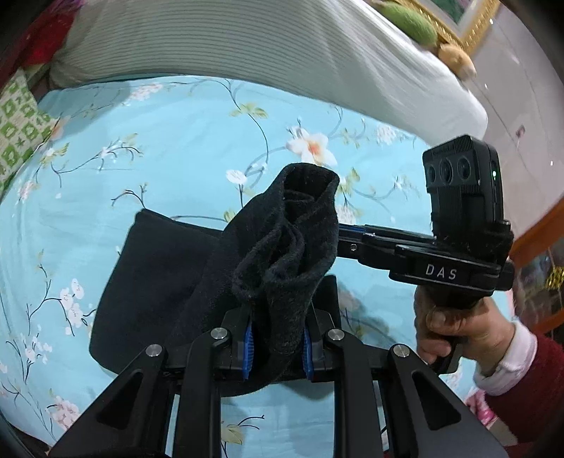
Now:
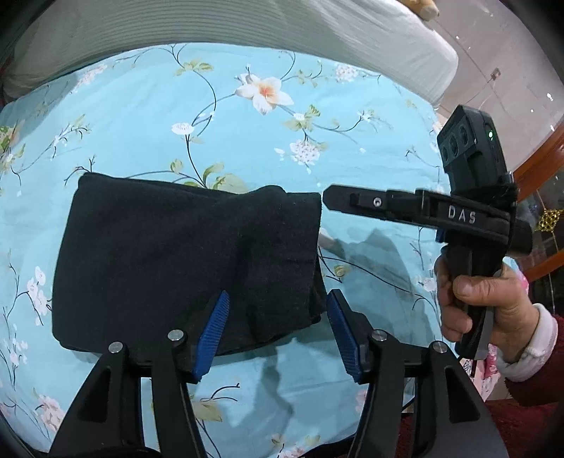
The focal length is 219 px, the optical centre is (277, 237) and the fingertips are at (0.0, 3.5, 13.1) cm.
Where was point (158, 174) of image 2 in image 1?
[211, 221]
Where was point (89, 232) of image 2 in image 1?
[140, 269]
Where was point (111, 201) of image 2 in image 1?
[168, 246]
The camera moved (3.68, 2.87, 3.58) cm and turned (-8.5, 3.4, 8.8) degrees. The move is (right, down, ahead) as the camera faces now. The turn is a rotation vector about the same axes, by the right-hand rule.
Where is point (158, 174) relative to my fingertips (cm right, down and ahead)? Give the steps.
Same point in image 1: (211, 221)
Lens distortion: too large to triangulate
Depth ≈ 22.5 cm
Right of the camera ≈ -14.2 cm
Down from the camera ≈ -7.5 cm
From the fingertips = (right, down, depth) − fingertips = (-14.2, -7.5, 22.5) − (0.0, 3.5, 13.1) = (-14.2, -11.0, 9.4) cm
Would the fingertips close on that exact spot? no
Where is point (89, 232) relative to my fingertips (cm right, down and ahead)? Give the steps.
Same point in image 1: (140, 269)
Lens distortion: too large to triangulate
Depth ≈ 14.2 cm
Right of the camera ≈ -16.8 cm
Down from the camera ≈ -0.5 cm
From the fingertips = (right, down, depth) − fingertips = (-16.8, -0.5, 14.2) − (0.0, 3.5, 13.1) = (-16.8, -4.0, 1.1) cm
Would the fingertips close on that exact spot? no
